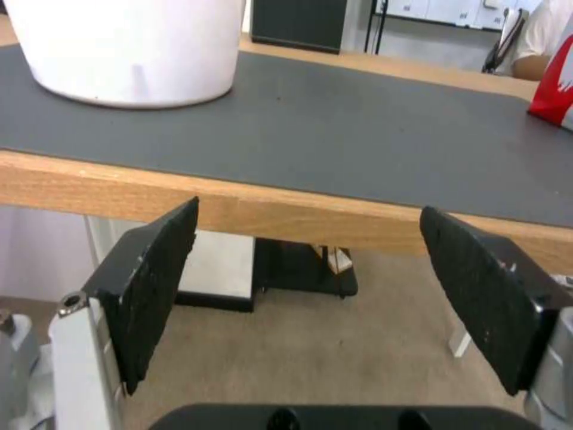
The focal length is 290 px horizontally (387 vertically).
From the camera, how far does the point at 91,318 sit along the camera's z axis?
7.2cm

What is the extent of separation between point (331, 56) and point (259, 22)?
163mm

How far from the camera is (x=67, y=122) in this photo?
235 millimetres

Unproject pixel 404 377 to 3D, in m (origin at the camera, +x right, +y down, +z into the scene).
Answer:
(0.427, 0.424, 1.019)

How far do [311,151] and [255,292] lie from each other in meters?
0.991

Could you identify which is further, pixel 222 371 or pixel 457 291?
pixel 222 371

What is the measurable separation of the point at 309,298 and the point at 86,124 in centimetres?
106.6

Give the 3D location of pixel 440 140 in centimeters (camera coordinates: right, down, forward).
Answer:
(17.4, -6.4, 32.2)

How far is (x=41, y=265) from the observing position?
1024mm

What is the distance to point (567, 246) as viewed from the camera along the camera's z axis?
22.1 centimetres

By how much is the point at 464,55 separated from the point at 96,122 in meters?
3.510

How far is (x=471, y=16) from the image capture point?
2625 mm

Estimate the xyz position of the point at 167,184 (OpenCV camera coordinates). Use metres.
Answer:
(-0.080, -0.017, 0.201)

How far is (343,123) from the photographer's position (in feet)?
1.046

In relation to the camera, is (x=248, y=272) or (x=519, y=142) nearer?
(x=519, y=142)

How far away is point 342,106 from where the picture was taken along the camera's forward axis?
36.5 cm

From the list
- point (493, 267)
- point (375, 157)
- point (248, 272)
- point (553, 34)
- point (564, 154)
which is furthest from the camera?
point (553, 34)

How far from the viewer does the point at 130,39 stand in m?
0.237

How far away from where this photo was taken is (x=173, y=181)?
203mm

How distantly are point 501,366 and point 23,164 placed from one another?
0.272m

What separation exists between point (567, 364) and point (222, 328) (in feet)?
3.503

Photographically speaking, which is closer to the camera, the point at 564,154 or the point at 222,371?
the point at 564,154

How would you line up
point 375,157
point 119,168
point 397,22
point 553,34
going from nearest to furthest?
1. point 119,168
2. point 375,157
3. point 553,34
4. point 397,22
